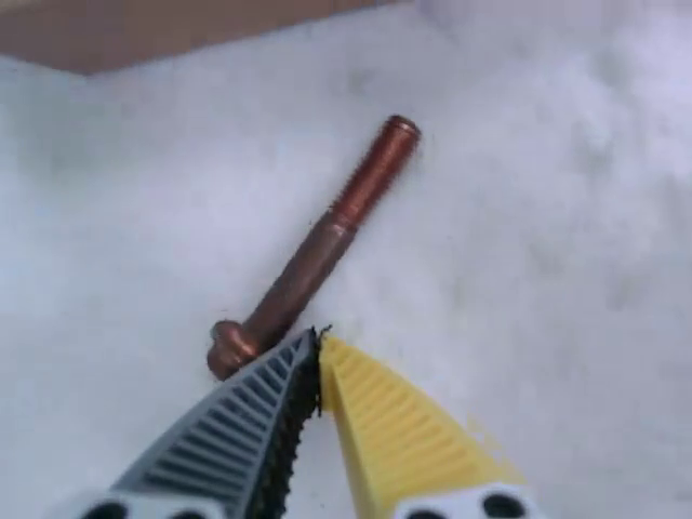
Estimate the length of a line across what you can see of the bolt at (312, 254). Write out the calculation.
Actual size: about 8.8 cm
Endpoints: (213, 373), (418, 129)
Apparent size = sqrt((418 - 213)^2 + (373 - 129)^2) = 319 px
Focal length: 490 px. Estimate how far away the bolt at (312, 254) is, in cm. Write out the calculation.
Depth = focal length * actual size / apparent size = 490 * 8.8 / 319 = 13.5 cm
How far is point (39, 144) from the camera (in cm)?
13.8
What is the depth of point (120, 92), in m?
0.14
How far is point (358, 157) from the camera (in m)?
0.14
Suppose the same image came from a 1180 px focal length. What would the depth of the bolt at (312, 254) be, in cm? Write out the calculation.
Depth = focal length * actual size / apparent size = 1180 * 8.8 / 319 = 32.6 cm
